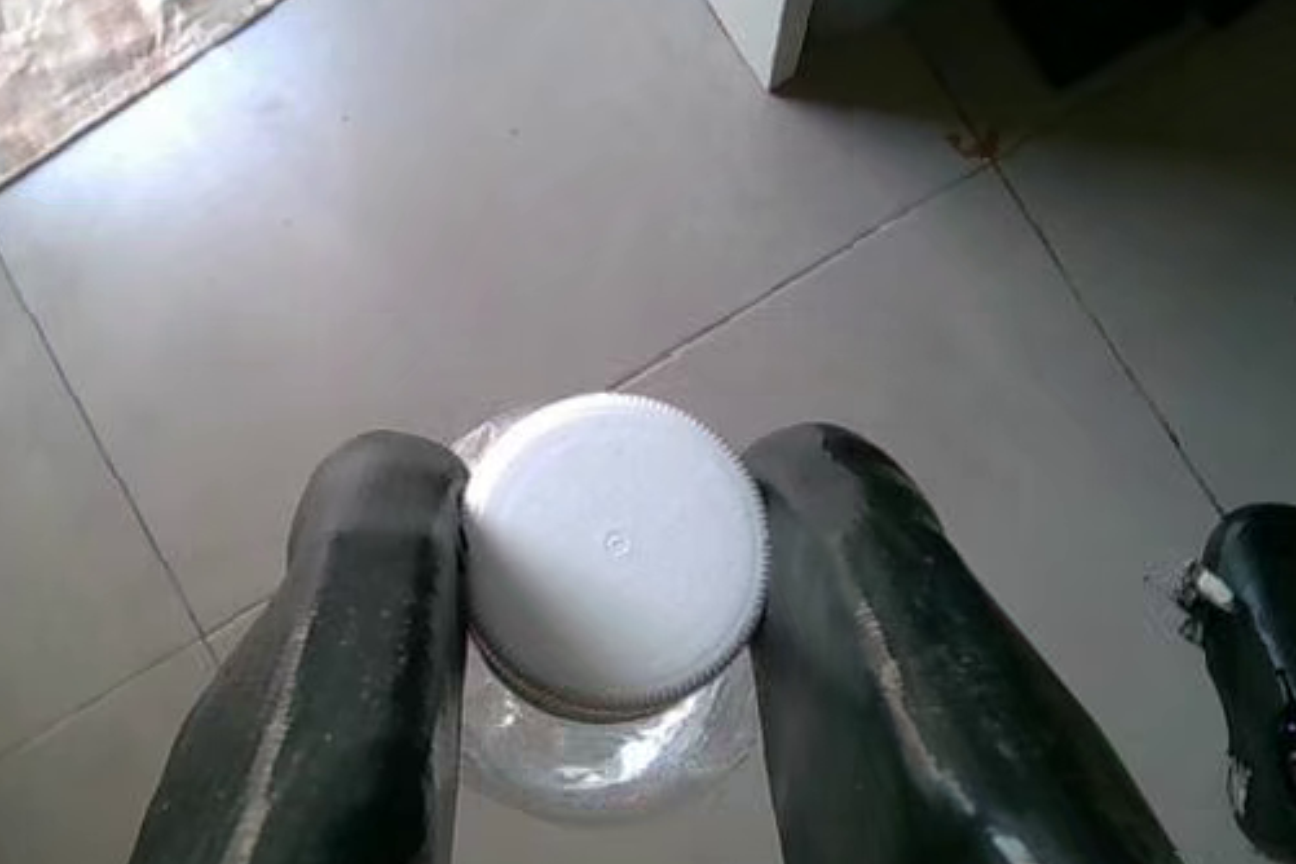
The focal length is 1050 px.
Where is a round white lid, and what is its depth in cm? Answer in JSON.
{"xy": [616, 547], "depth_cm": 8.6}
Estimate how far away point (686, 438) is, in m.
0.087
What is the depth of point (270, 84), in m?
0.693
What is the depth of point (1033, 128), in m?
0.613
